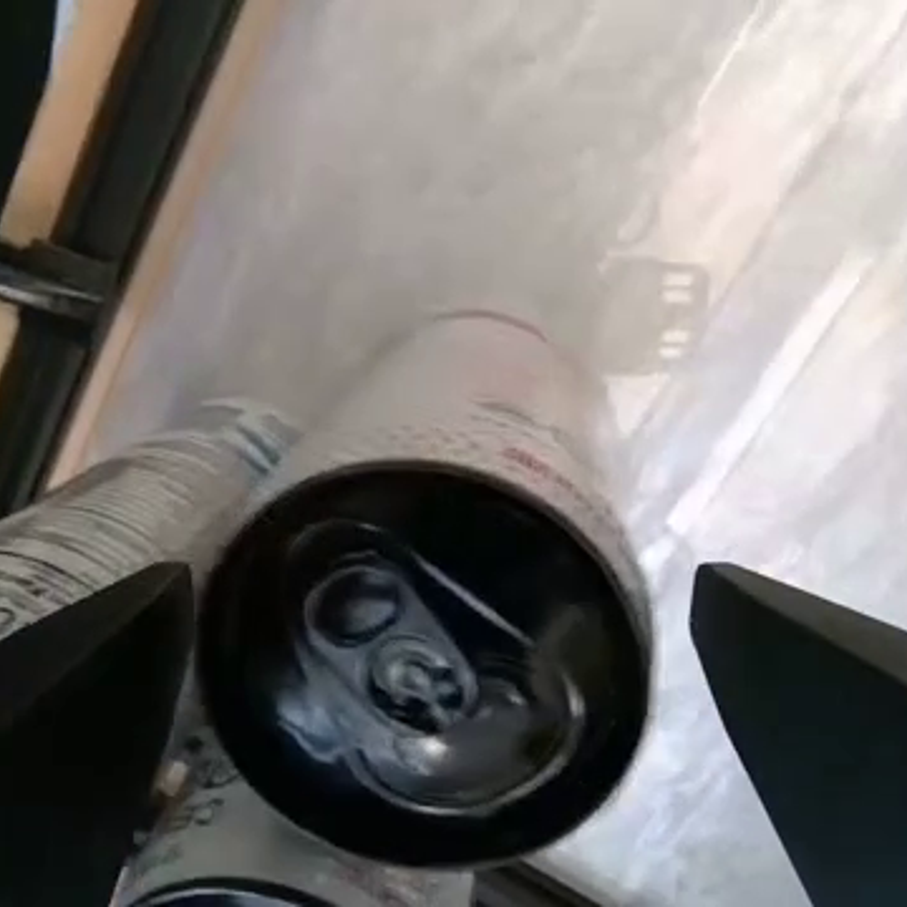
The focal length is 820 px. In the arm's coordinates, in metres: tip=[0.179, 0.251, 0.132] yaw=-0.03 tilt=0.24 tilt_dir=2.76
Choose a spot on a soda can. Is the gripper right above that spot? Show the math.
Soda can: pixel (228, 855)
Spot straight below the gripper: (455, 602)
Offset right in the image ≈ -0.026 m
Offset up in the image ≈ -0.030 m
Image right, in the arm's axes = (cos(yaw), sin(yaw)) = (cos(-0.03), sin(-0.03)) = (1.000, -0.030)
Image up, in the arm's axes = (-sin(yaw), cos(yaw)) = (0.030, 1.000)
Move = offset right · image right + offset up · image up = -0.026 · (1.000, -0.030) + (-0.030) · (0.030, 1.000) = (-0.027, -0.029) m
Target = tip + move = (0.179, 0.251) + (-0.027, -0.029) = (0.152, 0.222) m
Length of the move = √((-0.027)² + (-0.029)²) = 0.040 m
Lined up (within 0.02 m)? 0.040 ≥ 0.02, so no
